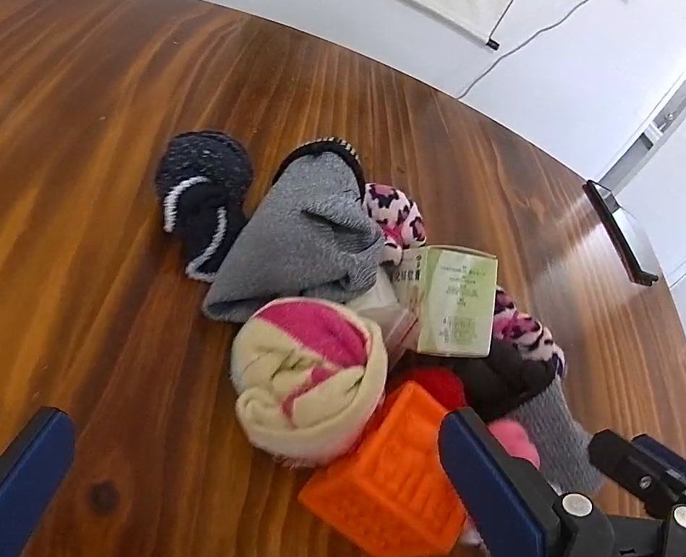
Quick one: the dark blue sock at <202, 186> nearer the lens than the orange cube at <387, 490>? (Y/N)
N
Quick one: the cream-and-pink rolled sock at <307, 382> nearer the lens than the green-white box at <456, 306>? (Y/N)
Y
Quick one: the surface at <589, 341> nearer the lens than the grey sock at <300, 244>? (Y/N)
N
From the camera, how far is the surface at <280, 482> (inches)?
~7.3 inches
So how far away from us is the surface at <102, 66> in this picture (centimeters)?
~28.8 centimeters
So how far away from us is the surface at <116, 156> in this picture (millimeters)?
~244 millimeters
